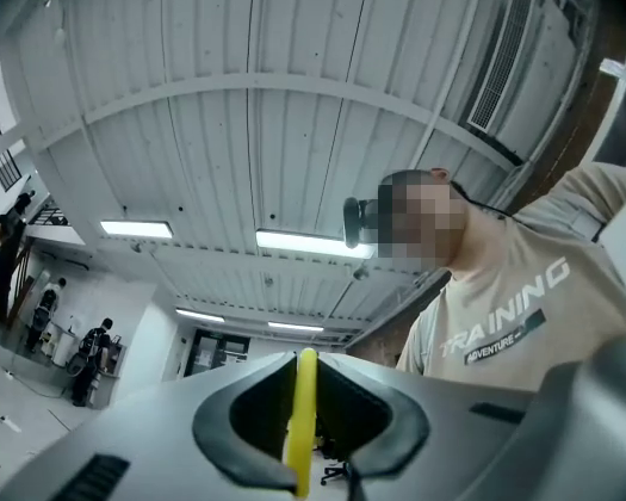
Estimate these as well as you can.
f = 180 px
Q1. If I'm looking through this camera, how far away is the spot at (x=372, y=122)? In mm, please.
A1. 1287 mm.

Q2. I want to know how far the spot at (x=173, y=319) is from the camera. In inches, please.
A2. 142.1 in.

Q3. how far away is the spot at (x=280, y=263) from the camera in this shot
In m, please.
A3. 2.510 m.

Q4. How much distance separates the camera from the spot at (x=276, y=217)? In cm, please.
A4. 201.7 cm.

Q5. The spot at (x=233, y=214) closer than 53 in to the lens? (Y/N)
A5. N.

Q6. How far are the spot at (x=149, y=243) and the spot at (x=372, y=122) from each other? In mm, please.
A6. 3362 mm.

